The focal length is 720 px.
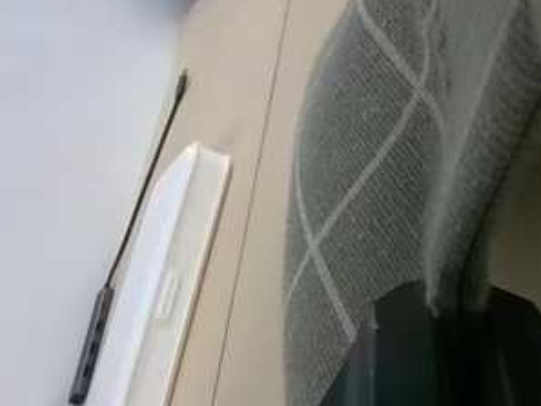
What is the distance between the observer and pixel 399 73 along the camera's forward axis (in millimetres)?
117

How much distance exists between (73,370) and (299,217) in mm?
599

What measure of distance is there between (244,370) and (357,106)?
0.617ft

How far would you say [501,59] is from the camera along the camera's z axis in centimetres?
6.6

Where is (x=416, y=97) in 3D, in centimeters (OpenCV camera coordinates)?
(2.2, -1.6, 11.2)

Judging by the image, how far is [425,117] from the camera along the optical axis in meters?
0.109

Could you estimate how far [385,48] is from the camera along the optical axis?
12.2cm

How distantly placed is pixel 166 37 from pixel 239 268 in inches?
24.11

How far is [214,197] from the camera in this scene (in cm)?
40.0

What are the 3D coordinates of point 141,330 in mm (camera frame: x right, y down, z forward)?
(-63, 64, 367)

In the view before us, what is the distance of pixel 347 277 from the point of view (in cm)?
11.5

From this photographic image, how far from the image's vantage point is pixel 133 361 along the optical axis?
1.184 ft

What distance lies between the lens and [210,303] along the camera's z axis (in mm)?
362

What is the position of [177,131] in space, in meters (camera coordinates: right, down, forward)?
(-0.083, -0.063, 0.687)

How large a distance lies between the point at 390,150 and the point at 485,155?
4.6 centimetres

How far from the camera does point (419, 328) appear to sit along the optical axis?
2.76 inches
